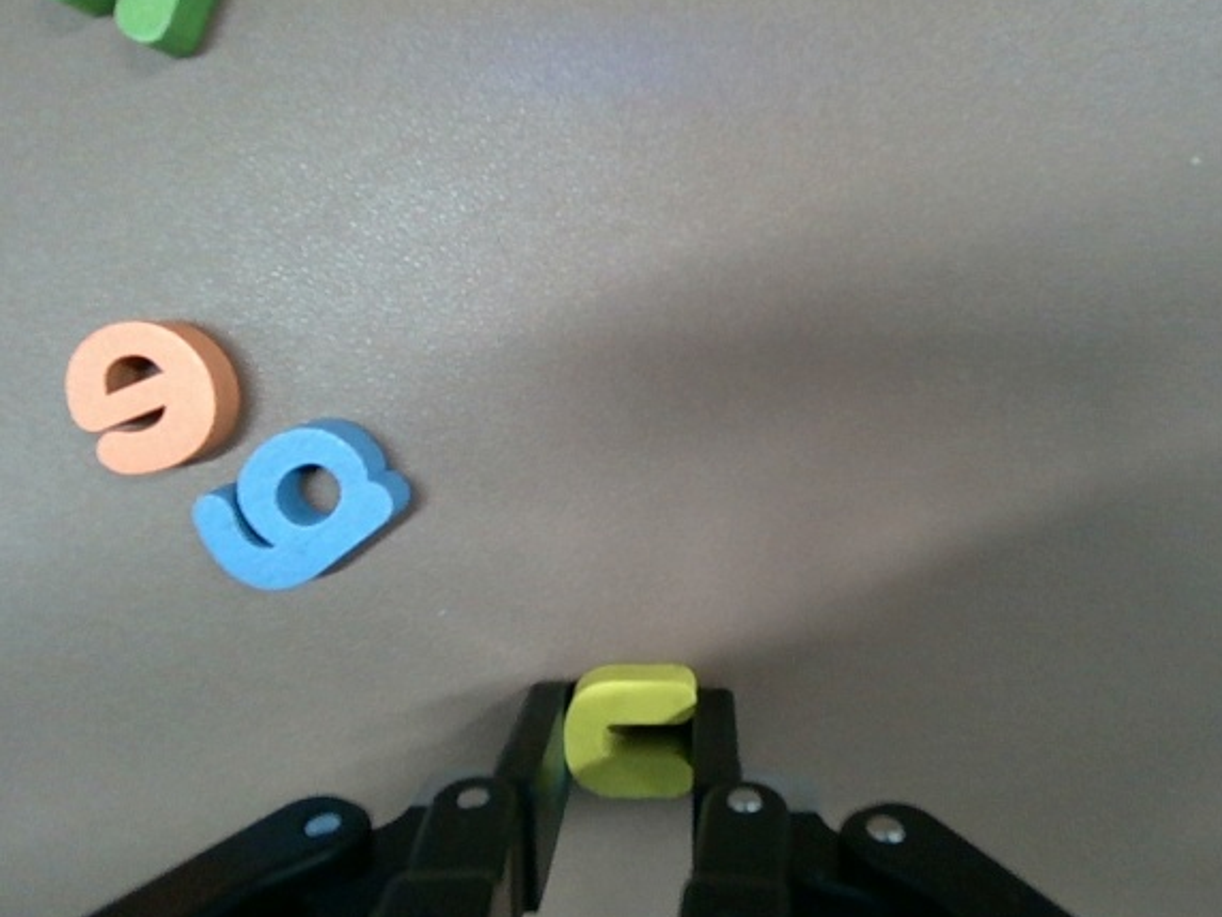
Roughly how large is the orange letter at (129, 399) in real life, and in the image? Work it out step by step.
True span ≈ 2.8 cm
Opposite edges: (75, 418), (231, 366)
Span in pixels = sqrt((231 - 75)^2 + (418 - 366)^2) = 164 px
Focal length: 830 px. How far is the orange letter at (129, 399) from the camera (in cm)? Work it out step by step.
Depth = focal length * true span / span in pixels = 830 * 2.8 / 164 = 14.2 cm
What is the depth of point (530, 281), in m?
0.145
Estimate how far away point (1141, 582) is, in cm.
15.3
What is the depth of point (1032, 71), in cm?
13.9
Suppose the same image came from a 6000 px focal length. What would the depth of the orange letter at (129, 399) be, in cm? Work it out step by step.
Depth = focal length * true span / span in pixels = 6000 * 2.8 / 164 = 102.4 cm
